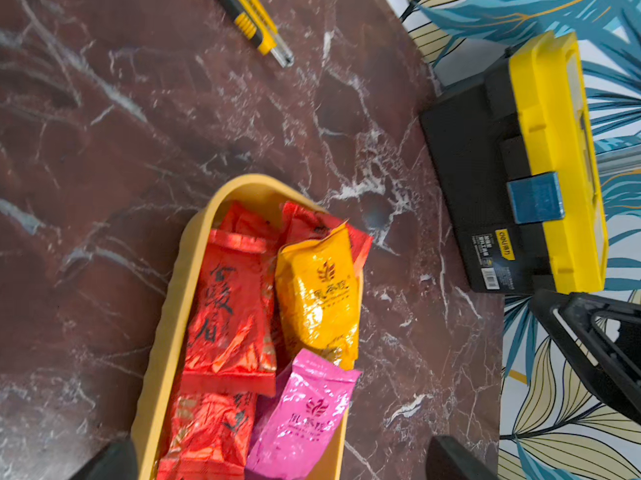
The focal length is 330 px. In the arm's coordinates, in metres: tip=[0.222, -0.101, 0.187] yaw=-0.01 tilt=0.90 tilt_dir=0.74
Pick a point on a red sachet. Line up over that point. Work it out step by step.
Red sachet: at (210, 419)
Where the gripper would land: (103, 364)
Gap right in the picture ≈ 0.040 m
Gap up in the picture ≈ -0.026 m
Picture right, in the arm's axes = (cos(yaw), sin(yaw)) = (cos(-0.01), sin(-0.01)) = (1.000, -0.010)
Picture up, in the arm's axes = (-sin(yaw), cos(yaw)) = (0.010, 1.000)
Move = gap right * picture right + gap up * picture up = 0.040 * (1.000, -0.010) + (-0.026) * (0.010, 1.000) = (0.040, -0.026) m
Goal = tip + move = (0.222, -0.101) + (0.040, -0.026) = (0.262, -0.127) m
Distance to move = sqrt(0.040^2 + (-0.026)^2) = 0.048 m
Lined up to begin with (within 0.02 m)? 0.048 >= 0.02, so no
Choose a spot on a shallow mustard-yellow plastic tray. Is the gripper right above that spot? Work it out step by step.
Shallow mustard-yellow plastic tray: at (257, 191)
Where the gripper would land: (103, 364)
Gap right in the picture ≈ 0.082 m
Gap up in the picture ≈ 0.114 m
Picture right, in the arm's axes = (cos(yaw), sin(yaw)) = (cos(-0.01), sin(-0.01)) = (1.000, -0.010)
Picture up, in the arm's axes = (-sin(yaw), cos(yaw)) = (0.010, 1.000)
Move = gap right * picture right + gap up * picture up = 0.082 * (1.000, -0.010) + 0.114 * (0.010, 1.000) = (0.083, 0.113) m
Goal = tip + move = (0.222, -0.101) + (0.083, 0.113) = (0.305, 0.012) m
Distance to move = sqrt(0.083^2 + 0.113^2) = 0.140 m
Lined up (within 0.02 m)? 0.140 >= 0.02, so no
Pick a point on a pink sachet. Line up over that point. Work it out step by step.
Pink sachet: at (296, 427)
Where the gripper would land: (103, 364)
Gap right in the picture ≈ 0.093 m
Gap up in the picture ≈ -0.038 m
Picture right, in the arm's axes = (cos(yaw), sin(yaw)) = (cos(-0.01), sin(-0.01)) = (1.000, -0.010)
Picture up, in the arm's axes = (-sin(yaw), cos(yaw)) = (0.010, 1.000)
Move = gap right * picture right + gap up * picture up = 0.093 * (1.000, -0.010) + (-0.038) * (0.010, 1.000) = (0.093, -0.039) m
Goal = tip + move = (0.222, -0.101) + (0.093, -0.039) = (0.315, -0.140) m
Distance to move = sqrt(0.093^2 + (-0.039)^2) = 0.101 m
Lined up to begin with (within 0.02 m)? 0.101 >= 0.02, so no
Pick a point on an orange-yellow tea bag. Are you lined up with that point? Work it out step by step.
Orange-yellow tea bag: at (316, 281)
Where the gripper would land: (103, 364)
Gap right in the picture ≈ 0.096 m
Gap up in the picture ≈ 0.051 m
Picture right, in the arm's axes = (cos(yaw), sin(yaw)) = (cos(-0.01), sin(-0.01)) = (1.000, -0.010)
Picture up, in the arm's axes = (-sin(yaw), cos(yaw)) = (0.010, 1.000)
Move = gap right * picture right + gap up * picture up = 0.096 * (1.000, -0.010) + 0.051 * (0.010, 1.000) = (0.097, 0.050) m
Goal = tip + move = (0.222, -0.101) + (0.097, 0.050) = (0.319, -0.051) m
Distance to move = sqrt(0.097^2 + 0.050^2) = 0.109 m
Lined up (within 0.02 m)? 0.109 >= 0.02, so no
